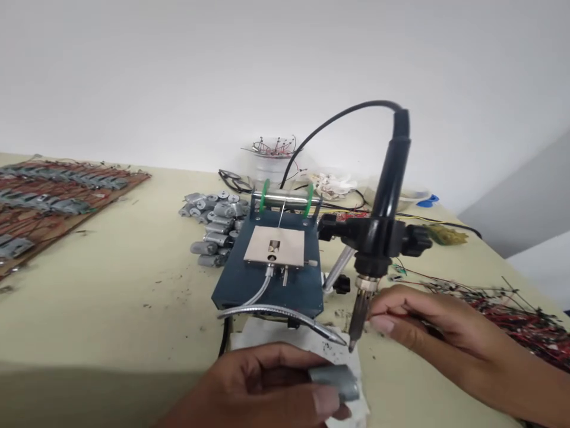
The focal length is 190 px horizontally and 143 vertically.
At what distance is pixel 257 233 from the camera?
236mm

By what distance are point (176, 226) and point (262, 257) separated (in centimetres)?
23.8

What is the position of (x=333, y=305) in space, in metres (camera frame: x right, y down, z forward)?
(0.064, 0.162, 0.262)

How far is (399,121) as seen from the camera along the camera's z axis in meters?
0.134

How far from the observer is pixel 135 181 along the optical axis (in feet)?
1.494

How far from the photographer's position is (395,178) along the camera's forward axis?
0.426 feet

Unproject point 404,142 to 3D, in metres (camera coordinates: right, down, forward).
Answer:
(0.079, -0.064, 0.132)

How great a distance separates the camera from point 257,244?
0.224m

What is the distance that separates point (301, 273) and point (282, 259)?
33 mm

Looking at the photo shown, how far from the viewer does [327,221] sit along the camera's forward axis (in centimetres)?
15.8

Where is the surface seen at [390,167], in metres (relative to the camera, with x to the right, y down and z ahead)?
(0.069, -0.041, 0.130)

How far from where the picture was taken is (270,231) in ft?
0.794

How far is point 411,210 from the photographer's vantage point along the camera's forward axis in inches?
18.80

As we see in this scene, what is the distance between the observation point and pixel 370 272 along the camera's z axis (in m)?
0.126

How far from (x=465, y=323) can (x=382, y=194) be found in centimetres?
13.7

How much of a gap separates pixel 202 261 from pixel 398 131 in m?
0.290
